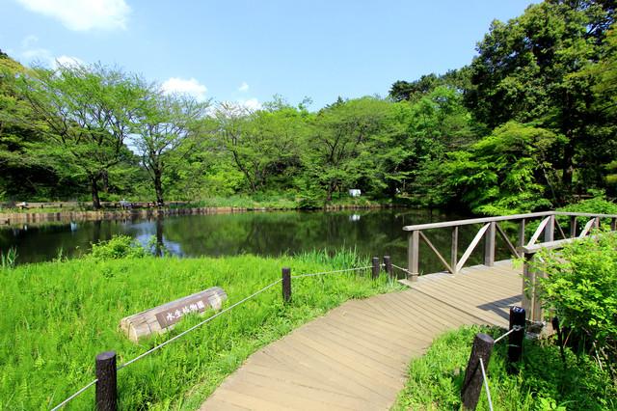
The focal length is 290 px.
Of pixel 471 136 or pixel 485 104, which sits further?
pixel 471 136

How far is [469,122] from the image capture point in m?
22.9

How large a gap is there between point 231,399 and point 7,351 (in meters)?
2.16

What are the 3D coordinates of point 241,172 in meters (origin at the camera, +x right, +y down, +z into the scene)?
(-6.67, -3.31, 28.56)

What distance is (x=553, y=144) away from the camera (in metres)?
14.0

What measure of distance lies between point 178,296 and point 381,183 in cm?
2440

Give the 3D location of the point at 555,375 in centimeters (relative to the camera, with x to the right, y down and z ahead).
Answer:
(191, 131, 221)

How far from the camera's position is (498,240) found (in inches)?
450

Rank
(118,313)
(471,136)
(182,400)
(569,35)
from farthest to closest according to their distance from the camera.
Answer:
(471,136)
(569,35)
(118,313)
(182,400)

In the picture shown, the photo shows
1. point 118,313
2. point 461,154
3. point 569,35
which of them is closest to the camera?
point 118,313

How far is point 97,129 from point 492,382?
23184mm

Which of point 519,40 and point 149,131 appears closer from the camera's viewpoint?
point 519,40

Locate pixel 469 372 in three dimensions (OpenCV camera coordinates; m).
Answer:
(1.12, 1.16, 2.00)

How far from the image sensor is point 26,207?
1756 centimetres

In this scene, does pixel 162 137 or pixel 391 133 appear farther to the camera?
pixel 391 133

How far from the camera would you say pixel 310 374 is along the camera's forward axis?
2.53 m

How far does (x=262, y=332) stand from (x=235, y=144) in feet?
84.0

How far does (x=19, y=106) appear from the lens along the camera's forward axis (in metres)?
17.2

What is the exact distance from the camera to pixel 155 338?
2.88m

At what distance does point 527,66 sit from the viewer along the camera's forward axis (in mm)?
14562

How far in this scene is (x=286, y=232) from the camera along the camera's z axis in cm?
1347

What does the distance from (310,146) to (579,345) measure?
25789 millimetres

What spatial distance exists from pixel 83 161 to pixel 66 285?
17.8 m
